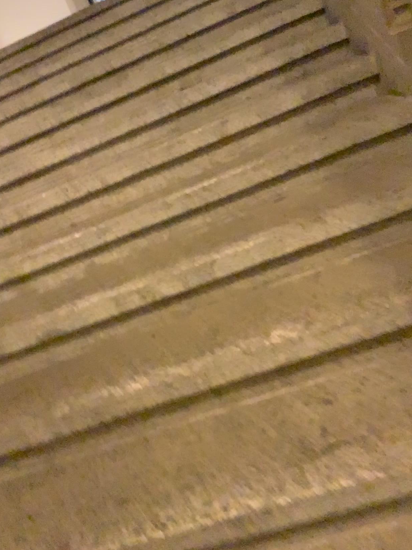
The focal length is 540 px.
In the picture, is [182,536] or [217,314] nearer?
[182,536]

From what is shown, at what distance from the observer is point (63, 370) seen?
1.60 meters

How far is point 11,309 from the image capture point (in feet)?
6.01

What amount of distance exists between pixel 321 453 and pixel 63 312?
981 millimetres

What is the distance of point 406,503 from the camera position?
108 centimetres

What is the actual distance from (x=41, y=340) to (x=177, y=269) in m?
0.50

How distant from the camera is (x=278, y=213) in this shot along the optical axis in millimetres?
1725

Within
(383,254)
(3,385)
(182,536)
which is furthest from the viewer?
(3,385)

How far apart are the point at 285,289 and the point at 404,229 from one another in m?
0.38

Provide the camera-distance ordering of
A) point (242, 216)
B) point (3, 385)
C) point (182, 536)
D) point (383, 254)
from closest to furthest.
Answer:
point (182, 536) → point (383, 254) → point (3, 385) → point (242, 216)

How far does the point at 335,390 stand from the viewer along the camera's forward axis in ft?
4.17

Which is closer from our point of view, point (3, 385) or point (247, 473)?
point (247, 473)

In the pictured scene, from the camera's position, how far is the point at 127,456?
1.35 meters

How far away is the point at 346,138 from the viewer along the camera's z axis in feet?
5.98

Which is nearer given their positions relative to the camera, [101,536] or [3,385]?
[101,536]

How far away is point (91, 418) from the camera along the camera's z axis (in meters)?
1.42

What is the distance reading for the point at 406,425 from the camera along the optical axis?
1085mm

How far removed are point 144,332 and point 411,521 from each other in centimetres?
85

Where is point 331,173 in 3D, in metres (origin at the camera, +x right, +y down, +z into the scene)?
(0.41, -0.33, 1.77)

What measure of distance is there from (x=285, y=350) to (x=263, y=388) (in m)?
0.15

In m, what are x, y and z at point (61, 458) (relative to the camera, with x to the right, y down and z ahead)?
(-0.39, 0.50, 1.45)

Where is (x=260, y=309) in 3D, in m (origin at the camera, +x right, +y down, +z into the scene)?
(0.15, 0.09, 1.46)

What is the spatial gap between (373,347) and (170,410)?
1.83 feet
